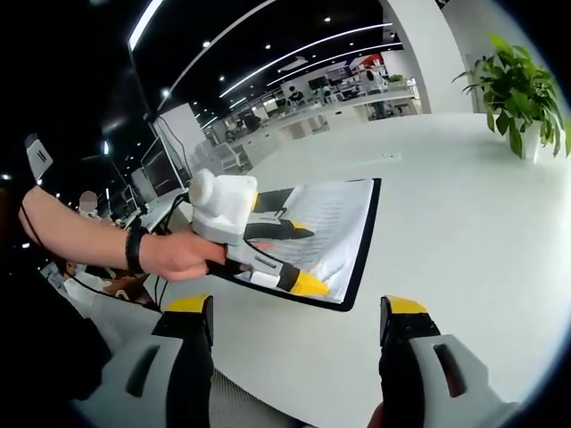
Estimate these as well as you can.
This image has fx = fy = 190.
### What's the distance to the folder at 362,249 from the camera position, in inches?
The depth is 10.6 in.

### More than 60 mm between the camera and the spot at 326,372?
yes

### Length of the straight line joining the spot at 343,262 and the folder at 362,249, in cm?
~4.2 cm

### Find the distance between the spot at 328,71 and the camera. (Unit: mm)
About 3860 mm from the camera.

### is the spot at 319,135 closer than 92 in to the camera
yes

